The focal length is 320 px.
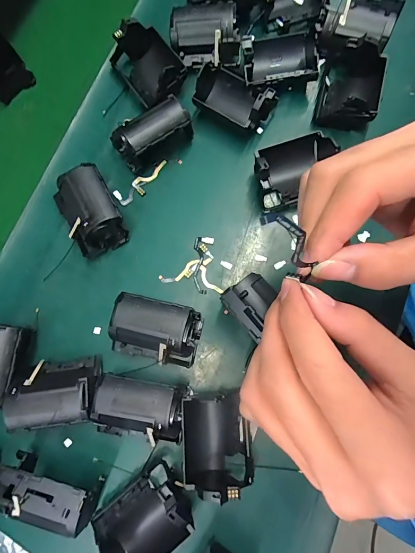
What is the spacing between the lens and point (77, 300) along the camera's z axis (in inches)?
11.59

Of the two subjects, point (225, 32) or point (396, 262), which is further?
point (225, 32)

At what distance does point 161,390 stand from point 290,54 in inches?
13.75

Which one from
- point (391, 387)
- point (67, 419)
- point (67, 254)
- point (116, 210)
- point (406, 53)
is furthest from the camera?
point (406, 53)

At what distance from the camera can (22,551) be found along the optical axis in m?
0.251

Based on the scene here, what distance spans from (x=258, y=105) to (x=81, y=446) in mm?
336

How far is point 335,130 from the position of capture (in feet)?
1.046

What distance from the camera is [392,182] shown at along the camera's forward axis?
0.130m

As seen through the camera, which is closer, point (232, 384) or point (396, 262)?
point (396, 262)

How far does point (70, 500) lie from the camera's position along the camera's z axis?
0.217 m

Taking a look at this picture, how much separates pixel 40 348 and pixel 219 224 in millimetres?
199

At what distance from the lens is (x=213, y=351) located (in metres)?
0.280

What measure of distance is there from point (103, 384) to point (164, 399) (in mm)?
49

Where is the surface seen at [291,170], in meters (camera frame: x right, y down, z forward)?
(0.080, -0.100, 0.300)

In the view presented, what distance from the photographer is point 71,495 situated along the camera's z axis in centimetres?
21.9

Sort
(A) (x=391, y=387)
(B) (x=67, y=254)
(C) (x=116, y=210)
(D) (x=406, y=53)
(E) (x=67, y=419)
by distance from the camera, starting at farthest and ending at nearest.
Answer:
(D) (x=406, y=53) → (B) (x=67, y=254) → (C) (x=116, y=210) → (E) (x=67, y=419) → (A) (x=391, y=387)

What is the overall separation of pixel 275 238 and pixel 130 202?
14.5cm

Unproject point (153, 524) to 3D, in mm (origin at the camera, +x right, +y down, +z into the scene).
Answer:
(-43, 195, 246)

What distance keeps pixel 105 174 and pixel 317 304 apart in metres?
0.261

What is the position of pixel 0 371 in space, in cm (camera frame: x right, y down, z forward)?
(-16.1, 7.4, 24.5)

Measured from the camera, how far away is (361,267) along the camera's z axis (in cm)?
14.2

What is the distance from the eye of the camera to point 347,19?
30.0 cm

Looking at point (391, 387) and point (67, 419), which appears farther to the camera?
point (67, 419)
